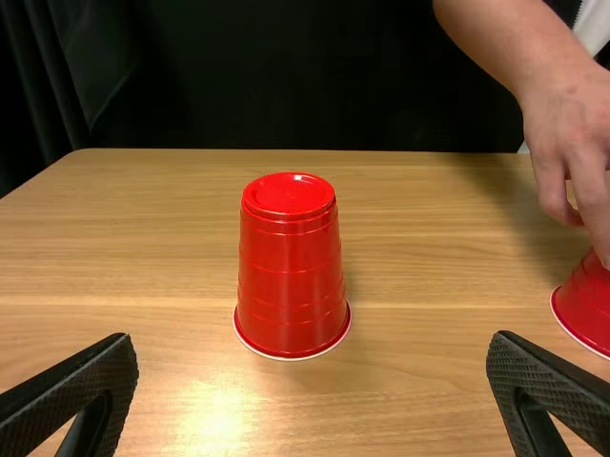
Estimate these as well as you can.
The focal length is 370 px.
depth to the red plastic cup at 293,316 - 0.266m
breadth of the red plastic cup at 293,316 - 0.075m
